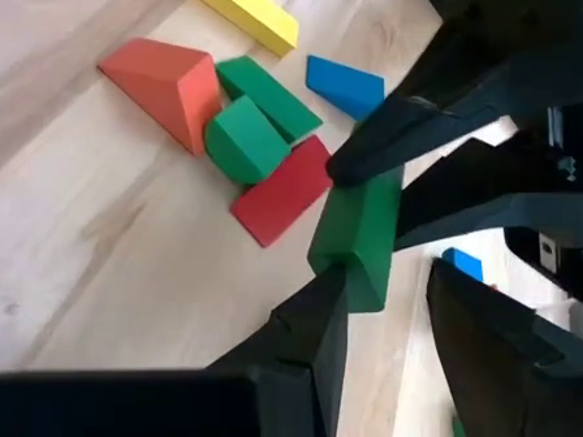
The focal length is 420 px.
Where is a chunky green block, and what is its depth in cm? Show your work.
Location: (246, 79)
Edge pixels: (222, 62), (307, 133)
Apparent size = sqrt((307 - 222)**2 + (133 - 62)**2) = 111 px
Real size ~ 6.1 cm
Depth = focal length * real size / apparent size = 420 * 6.1 / 111 = 23.1 cm
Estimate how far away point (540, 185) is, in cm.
14.8
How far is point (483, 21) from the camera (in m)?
0.133
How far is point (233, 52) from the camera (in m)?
0.252
